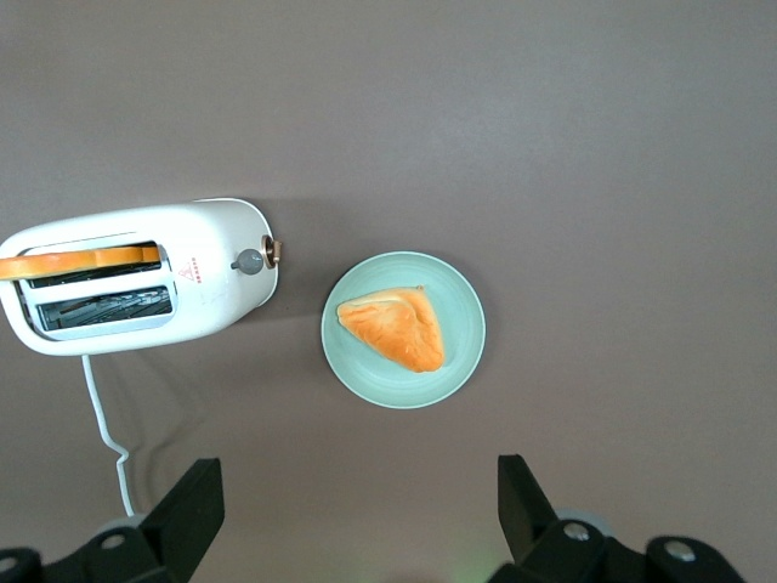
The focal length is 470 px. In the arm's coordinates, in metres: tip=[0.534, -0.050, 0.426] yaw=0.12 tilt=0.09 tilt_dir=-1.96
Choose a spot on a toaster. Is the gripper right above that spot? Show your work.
Toaster: pixel (217, 292)
Going straight down, the gripper lands at: (401, 266)
Error right in the image ≈ -0.162 m
Error up in the image ≈ 0.001 m
Image right, in the arm's axes = (cos(yaw), sin(yaw)) = (cos(0.12), sin(0.12)) = (0.993, 0.120)
Image up, in the arm's axes = (-sin(yaw), cos(yaw)) = (-0.120, 0.993)
Move = error right × image right + error up × image up = -0.162 × (0.993, 0.120) + 0.001 × (-0.120, 0.993) = (-0.161, -0.018) m
Goal = tip + move = (0.534, -0.050) + (-0.161, -0.018) = (0.373, -0.068) m
Distance to move = √((-0.161)² + (-0.018)²) = 0.162 m
Lined up (within 0.02 m)? 0.162 ≥ 0.02, so no
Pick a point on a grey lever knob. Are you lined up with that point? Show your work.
Grey lever knob: pixel (249, 259)
Going straight down, the gripper lands at: (401, 266)
Error right in the image ≈ -0.136 m
Error up in the image ≈ 0.030 m
Image right, in the arm's axes = (cos(yaw), sin(yaw)) = (cos(0.12), sin(0.12)) = (0.993, 0.120)
Image up, in the arm's axes = (-sin(yaw), cos(yaw)) = (-0.120, 0.993)
Move = error right × image right + error up × image up = -0.136 × (0.993, 0.120) + 0.030 × (-0.120, 0.993) = (-0.139, 0.013) m
Goal = tip + move = (0.534, -0.050) + (-0.139, 0.013) = (0.395, -0.037) m
Distance to move = √((-0.139)² + 0.013²) = 0.140 m
Lined up (within 0.02 m)? 0.140 ≥ 0.02, so no
